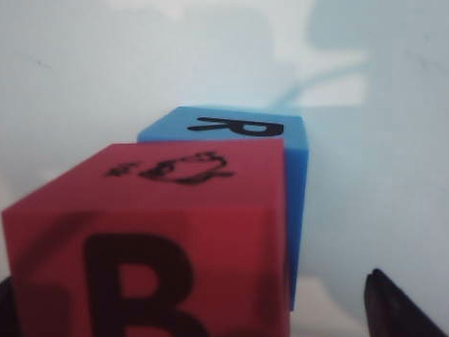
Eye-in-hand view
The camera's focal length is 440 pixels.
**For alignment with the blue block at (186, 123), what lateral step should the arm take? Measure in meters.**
left: 0.012

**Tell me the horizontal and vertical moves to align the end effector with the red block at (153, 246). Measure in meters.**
left: 0.007, then up: 0.021

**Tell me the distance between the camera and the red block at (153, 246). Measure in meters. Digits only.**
0.078

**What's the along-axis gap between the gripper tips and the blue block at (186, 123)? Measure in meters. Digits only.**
0.063

